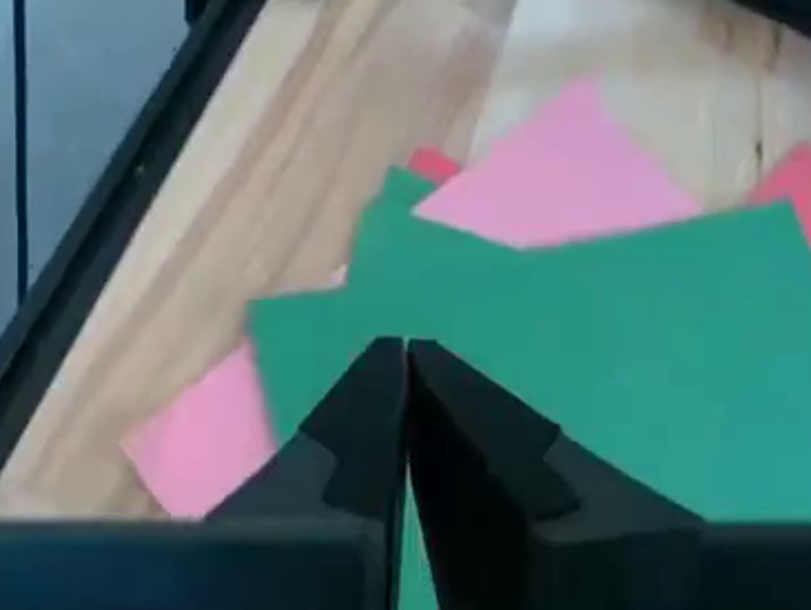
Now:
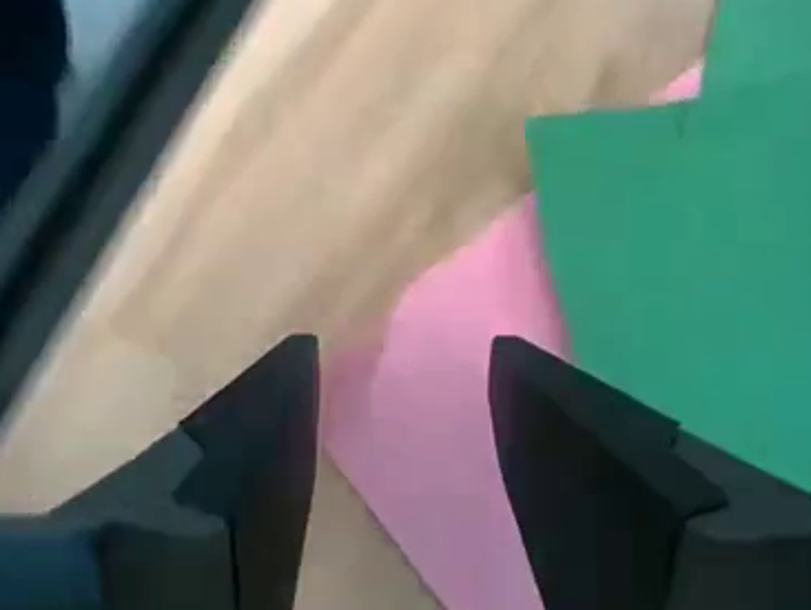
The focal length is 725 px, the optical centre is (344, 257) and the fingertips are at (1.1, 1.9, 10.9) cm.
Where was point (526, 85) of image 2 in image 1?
[236, 276]
